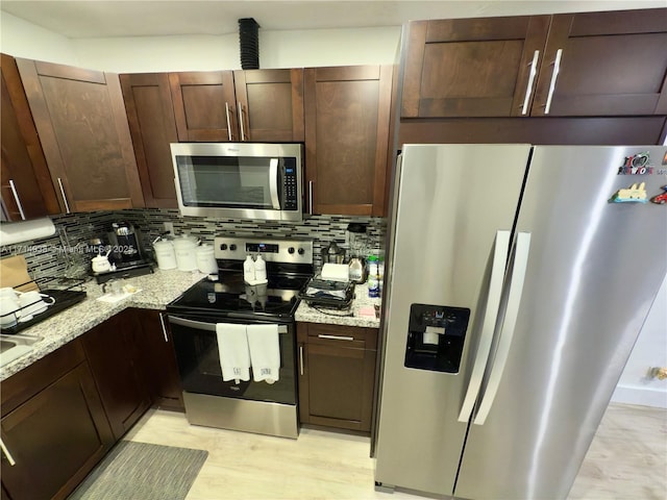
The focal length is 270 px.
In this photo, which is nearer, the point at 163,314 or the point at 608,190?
the point at 608,190

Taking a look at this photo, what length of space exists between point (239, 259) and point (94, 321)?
859 millimetres

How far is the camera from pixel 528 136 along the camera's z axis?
116 centimetres

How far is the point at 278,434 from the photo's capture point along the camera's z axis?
1.72 meters

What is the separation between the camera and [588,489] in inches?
59.0

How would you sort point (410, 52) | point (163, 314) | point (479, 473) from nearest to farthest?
point (410, 52) → point (479, 473) → point (163, 314)

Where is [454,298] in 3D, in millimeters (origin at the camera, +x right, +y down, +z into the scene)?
(483, 193, 1061)

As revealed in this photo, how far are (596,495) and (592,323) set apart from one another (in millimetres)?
1229

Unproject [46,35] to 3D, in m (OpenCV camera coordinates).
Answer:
(-1.82, -1.36, 1.69)

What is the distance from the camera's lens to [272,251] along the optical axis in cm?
193

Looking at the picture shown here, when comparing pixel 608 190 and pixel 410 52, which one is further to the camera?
pixel 410 52

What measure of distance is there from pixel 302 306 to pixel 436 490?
1180mm

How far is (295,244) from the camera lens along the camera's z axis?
190 centimetres

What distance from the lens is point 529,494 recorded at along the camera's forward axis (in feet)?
4.34

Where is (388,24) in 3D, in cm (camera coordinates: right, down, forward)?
(33, -134, 159)

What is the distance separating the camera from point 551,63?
106cm

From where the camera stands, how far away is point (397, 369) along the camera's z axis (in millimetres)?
1208

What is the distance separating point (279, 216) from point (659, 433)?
9.50 ft

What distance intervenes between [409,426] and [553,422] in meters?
0.63

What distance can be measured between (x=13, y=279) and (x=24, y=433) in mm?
855

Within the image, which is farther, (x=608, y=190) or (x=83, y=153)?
(x=83, y=153)

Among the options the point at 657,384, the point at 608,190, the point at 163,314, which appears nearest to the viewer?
the point at 608,190

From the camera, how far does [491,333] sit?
3.35 feet
